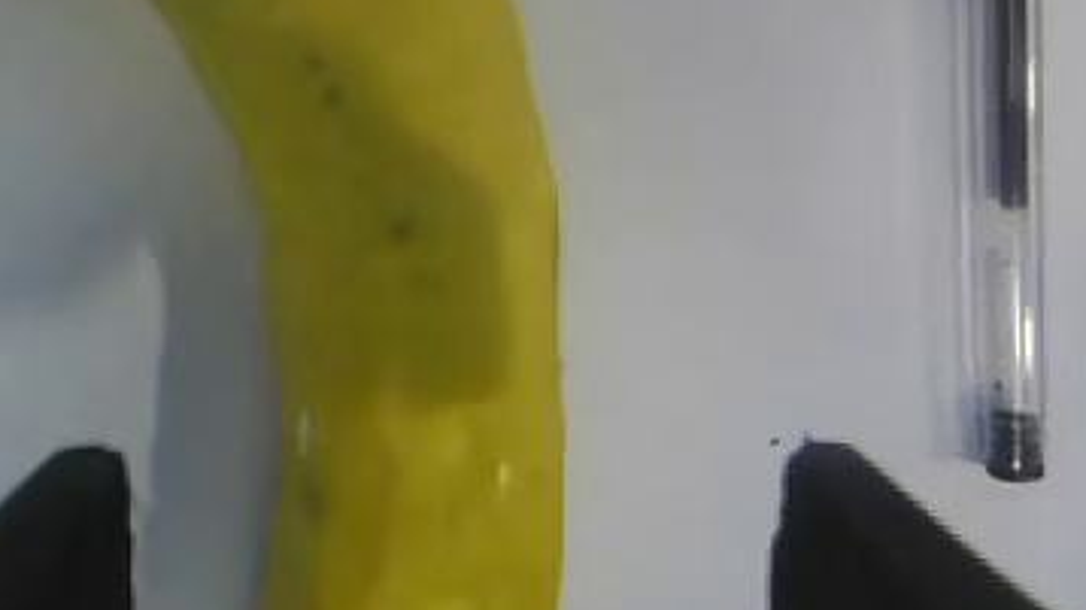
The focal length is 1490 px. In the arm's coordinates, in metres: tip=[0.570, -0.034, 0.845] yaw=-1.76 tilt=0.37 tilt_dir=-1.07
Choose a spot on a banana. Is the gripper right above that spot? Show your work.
Banana: pixel (365, 177)
Going straight down, the gripper lands at: (359, 427)
Gap right in the image ≈ 0.001 m
Gap up in the image ≈ 0.026 m
Image right, in the arm's axes = (cos(yaw), sin(yaw)) = (cos(-1.76), sin(-1.76)) = (-0.188, -0.982)
Image up, in the arm's axes = (-sin(yaw), cos(yaw)) = (0.982, -0.188)
Move = gap right * image right + gap up * image up = 0.001 * (-0.188, -0.982) + 0.026 * (0.982, -0.188) = (0.025, -0.006) m
Target = tip + move = (0.570, -0.034) + (0.025, -0.006) = (0.595, -0.040) m
Length of the move = sqrt(0.025^2 + (-0.006)^2) = 0.026 m
Lined up (within 0.02 m)? 0.026 >= 0.02, so no
